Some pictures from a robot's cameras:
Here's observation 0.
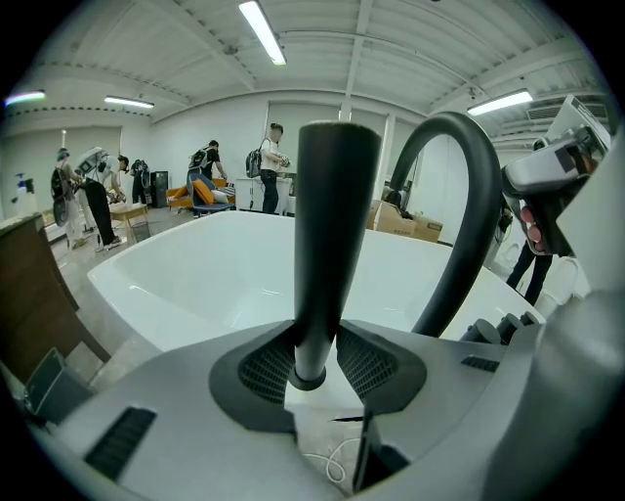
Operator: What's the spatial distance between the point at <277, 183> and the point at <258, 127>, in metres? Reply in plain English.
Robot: The point at <258, 127> lies at a distance from the point at <277, 183> of about 1.47 meters.
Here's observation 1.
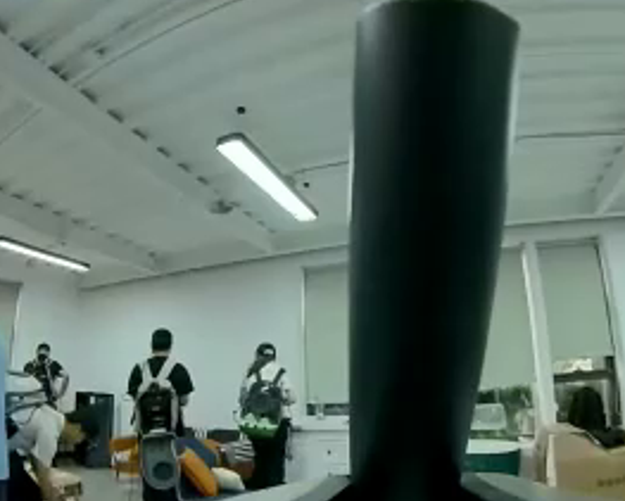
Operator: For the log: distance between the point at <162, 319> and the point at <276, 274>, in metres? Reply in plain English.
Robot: The estimated distance from the point at <276, 274> to the point at <162, 319> is 1.70 meters.
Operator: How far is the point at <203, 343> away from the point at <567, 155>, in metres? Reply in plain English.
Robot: The 3D distance between the point at <203, 343> and the point at <567, 155> comes to 4.35 meters.
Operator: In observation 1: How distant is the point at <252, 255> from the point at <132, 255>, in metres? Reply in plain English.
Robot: The direct distance between the point at <132, 255> and the point at <252, 255> works out to 1.53 meters.
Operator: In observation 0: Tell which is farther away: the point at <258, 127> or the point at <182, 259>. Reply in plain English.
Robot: Given the point at <258, 127> and the point at <182, 259>, the farther one from the lens is the point at <258, 127>.
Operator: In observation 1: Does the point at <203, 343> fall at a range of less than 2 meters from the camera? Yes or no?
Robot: no
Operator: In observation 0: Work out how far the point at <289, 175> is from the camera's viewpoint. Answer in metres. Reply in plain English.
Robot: The z-distance from the camera to the point at <289, 175> is 2.93 meters.
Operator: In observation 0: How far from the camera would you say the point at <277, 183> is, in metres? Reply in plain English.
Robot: The distance from the camera to the point at <277, 183> comes out to 2.43 meters.
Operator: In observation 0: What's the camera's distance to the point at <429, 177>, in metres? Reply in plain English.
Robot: The depth of the point at <429, 177> is 2.56 meters.
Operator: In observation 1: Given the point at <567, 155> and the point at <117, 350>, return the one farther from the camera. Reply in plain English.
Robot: In terms of distance to the camera, between the point at <567, 155> and the point at <117, 350> the larger belongs to the point at <117, 350>.
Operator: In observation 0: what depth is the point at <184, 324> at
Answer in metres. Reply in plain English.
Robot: The range from the camera to the point at <184, 324> is 0.40 meters.
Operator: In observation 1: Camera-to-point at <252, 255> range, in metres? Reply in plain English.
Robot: By my estimate, the point at <252, 255> is 4.30 meters from the camera.
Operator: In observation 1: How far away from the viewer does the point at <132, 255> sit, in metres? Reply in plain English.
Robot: From the lens, the point at <132, 255> is about 4.40 meters away.
